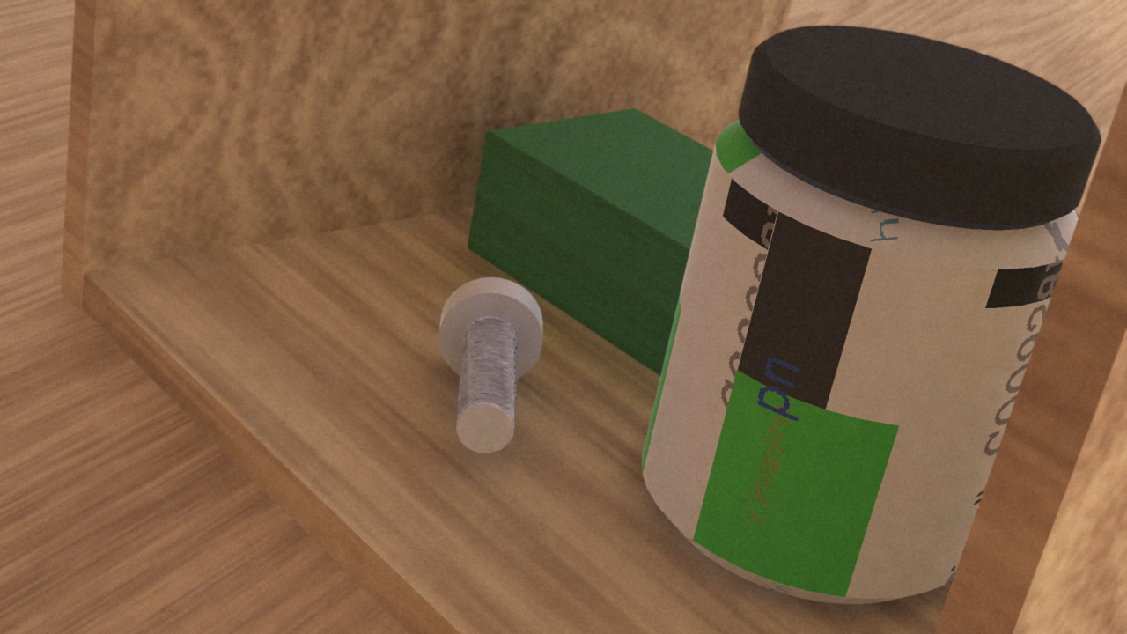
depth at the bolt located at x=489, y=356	0.350 m
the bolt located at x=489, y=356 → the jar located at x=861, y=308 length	0.091 m
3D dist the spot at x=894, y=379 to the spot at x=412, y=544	0.094 m
